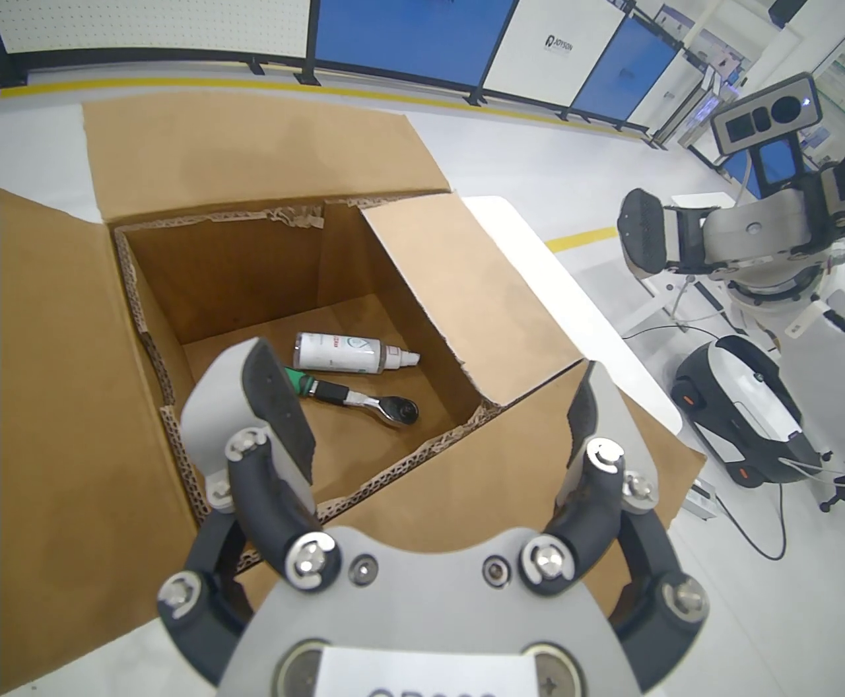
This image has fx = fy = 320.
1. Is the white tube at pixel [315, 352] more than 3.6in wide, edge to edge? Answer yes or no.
No
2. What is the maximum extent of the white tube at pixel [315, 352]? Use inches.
Around 5.5in
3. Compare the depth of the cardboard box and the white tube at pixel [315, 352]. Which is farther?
The white tube
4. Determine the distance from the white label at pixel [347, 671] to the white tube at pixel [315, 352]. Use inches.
Around 12.2in
